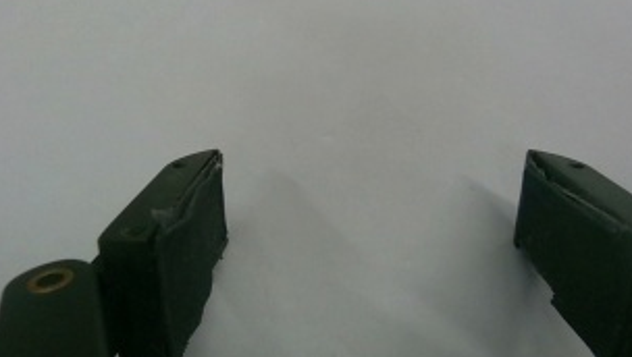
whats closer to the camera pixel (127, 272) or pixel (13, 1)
pixel (127, 272)
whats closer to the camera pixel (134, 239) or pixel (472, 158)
pixel (134, 239)
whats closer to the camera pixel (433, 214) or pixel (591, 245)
pixel (591, 245)
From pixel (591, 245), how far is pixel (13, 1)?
174 millimetres
